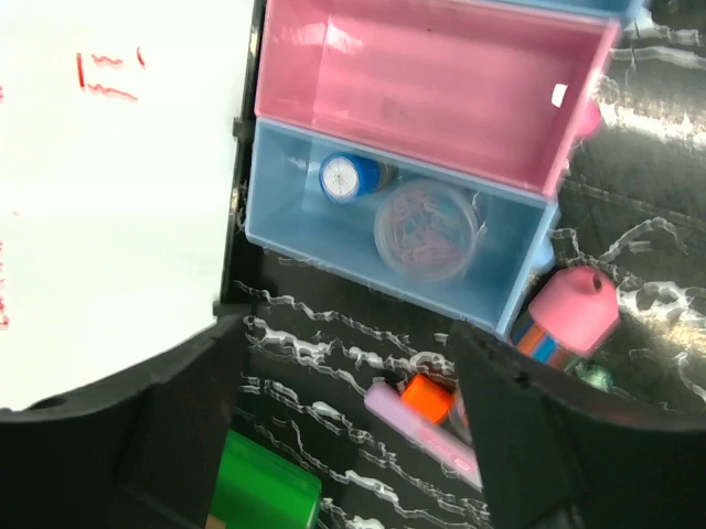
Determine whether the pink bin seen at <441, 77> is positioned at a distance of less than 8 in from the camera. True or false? false
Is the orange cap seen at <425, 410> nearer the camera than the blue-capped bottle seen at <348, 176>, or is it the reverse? blue-capped bottle
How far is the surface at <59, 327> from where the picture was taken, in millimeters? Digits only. 330
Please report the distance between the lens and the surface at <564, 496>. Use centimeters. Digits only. 7.2
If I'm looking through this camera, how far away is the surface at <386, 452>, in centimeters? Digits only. 37.4
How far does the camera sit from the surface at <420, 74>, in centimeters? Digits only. 27.1
